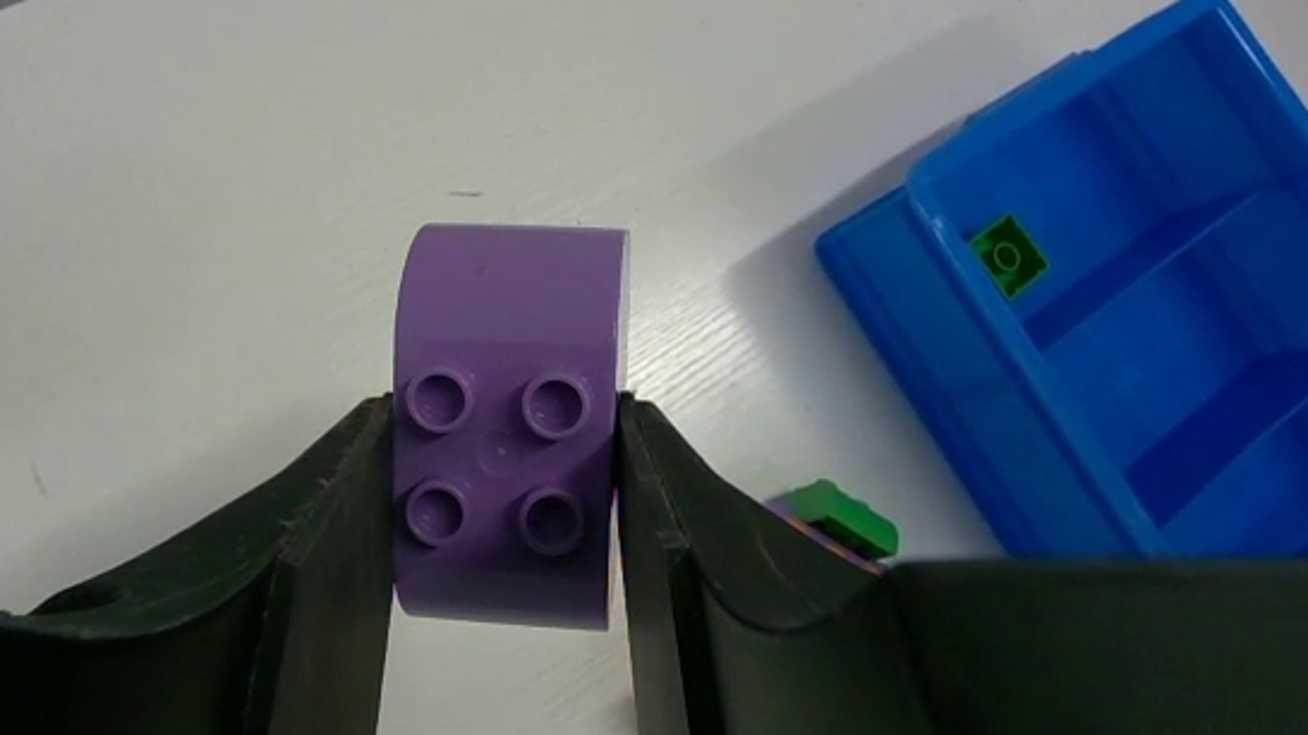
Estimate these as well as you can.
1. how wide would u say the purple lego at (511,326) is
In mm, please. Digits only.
31
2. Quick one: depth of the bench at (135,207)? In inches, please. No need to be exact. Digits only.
14
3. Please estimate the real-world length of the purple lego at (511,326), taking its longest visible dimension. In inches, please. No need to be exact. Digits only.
2
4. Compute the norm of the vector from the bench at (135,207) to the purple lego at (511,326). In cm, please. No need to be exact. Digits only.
28
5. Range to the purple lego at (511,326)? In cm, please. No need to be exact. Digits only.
13
